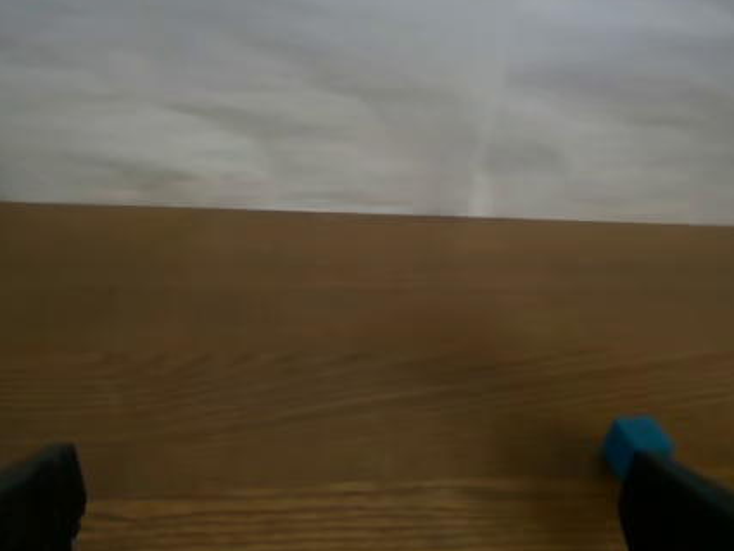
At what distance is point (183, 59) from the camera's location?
1.768 feet

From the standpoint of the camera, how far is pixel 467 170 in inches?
25.74

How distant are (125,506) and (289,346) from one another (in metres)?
0.165

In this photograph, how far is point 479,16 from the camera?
56.9 cm

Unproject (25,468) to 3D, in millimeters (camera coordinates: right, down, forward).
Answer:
(-52, 30, 83)

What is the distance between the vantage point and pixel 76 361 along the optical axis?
37.4 centimetres

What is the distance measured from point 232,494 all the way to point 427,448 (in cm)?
12.0

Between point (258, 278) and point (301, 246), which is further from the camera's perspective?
point (301, 246)

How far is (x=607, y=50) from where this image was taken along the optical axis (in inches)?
23.95

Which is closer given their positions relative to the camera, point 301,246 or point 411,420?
point 411,420

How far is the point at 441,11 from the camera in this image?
1.839 feet

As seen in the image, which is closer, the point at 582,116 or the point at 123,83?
the point at 123,83

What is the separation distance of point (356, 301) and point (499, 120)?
11.39 inches

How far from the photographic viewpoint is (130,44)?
0.523 metres

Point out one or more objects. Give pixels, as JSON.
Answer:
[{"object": "blue cube", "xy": [636, 443]}]

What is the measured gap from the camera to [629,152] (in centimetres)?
67.7

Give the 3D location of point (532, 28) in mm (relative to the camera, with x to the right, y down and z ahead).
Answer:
(171, -256, 584)

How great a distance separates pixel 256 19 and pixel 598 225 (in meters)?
0.471
